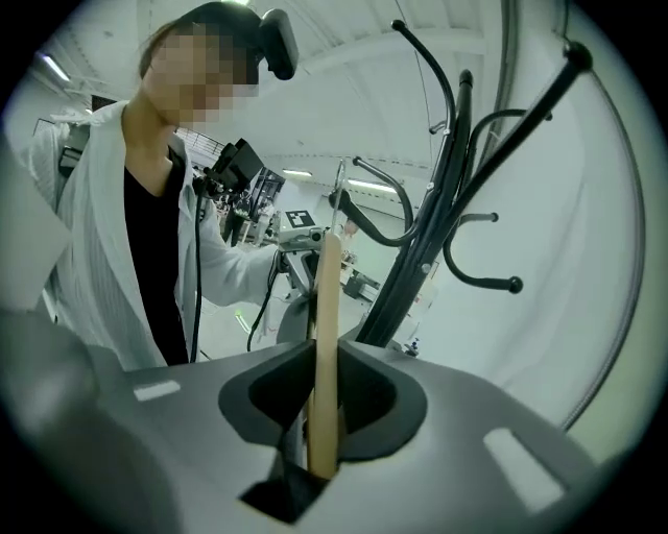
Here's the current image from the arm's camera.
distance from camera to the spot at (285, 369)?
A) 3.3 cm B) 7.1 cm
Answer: B)
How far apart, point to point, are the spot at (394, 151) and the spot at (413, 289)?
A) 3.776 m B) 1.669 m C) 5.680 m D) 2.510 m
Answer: D)
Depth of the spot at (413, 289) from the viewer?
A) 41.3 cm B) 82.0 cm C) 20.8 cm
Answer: C)
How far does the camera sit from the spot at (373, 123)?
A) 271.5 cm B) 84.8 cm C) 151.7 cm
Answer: C)
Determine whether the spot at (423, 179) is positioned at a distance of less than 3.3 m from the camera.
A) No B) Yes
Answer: B)
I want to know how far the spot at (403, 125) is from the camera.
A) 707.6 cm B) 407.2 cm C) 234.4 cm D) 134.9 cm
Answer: D)
